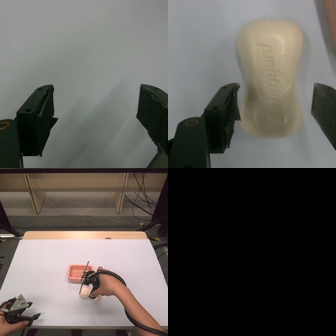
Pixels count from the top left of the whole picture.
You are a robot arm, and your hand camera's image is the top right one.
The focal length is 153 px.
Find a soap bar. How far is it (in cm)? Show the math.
Location: (271, 75)
Edges: (269, 20), (269, 138)
Size in pixels = 138 - 20 = 118 px
Actual size ≈ 9.4 cm
Depth = focal length × actual size / size in pixels = 153 × 9.4 / 118 = 12.2 cm
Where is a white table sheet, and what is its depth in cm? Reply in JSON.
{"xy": [172, 42], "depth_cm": 13.7}
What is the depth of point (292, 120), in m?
0.120
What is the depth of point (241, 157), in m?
0.156
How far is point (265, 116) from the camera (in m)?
0.118
